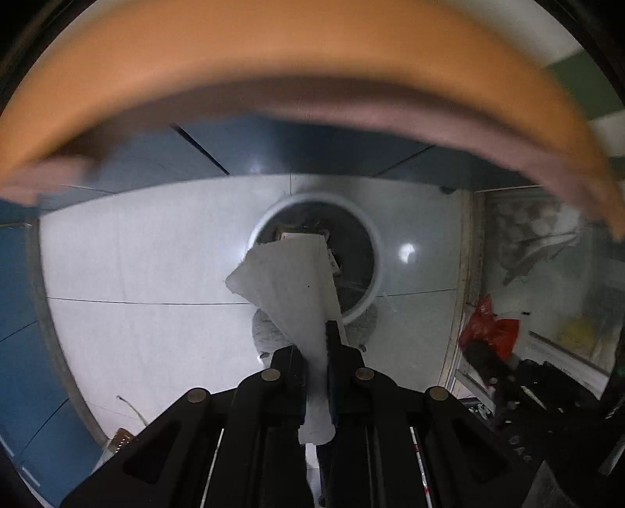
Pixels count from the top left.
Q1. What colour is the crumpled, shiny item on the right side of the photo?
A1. Red

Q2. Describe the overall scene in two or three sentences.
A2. A black two-jawed gripper holds a piece of white tissue or paper over a round bin standing on a pale tiled floor. Dark blue panels border the floor, and a bright red crumpled item is on the right. A blurry orange curved shape spans the top of the view.

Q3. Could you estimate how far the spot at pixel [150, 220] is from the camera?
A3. About 62.9 centimeters

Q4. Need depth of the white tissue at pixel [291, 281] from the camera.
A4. About 11.8 centimeters

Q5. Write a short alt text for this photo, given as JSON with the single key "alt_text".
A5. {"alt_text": "A black gripper holding a white tissue above a round bin on a light tiled floor"}

